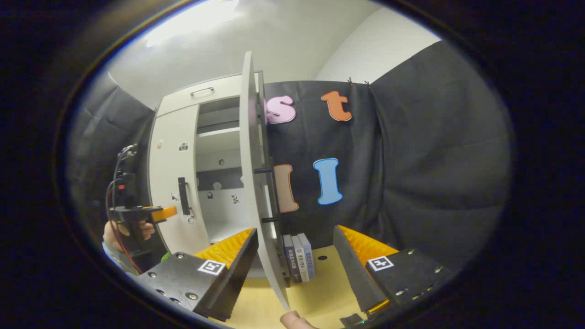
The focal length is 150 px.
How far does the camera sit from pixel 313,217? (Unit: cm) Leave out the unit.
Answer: 86.0
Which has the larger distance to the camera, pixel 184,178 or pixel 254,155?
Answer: pixel 184,178
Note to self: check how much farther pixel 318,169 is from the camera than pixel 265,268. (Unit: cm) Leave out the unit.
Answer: 67.0
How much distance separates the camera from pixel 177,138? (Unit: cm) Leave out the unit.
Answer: 40.2
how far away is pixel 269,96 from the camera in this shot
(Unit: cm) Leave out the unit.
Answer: 89.1
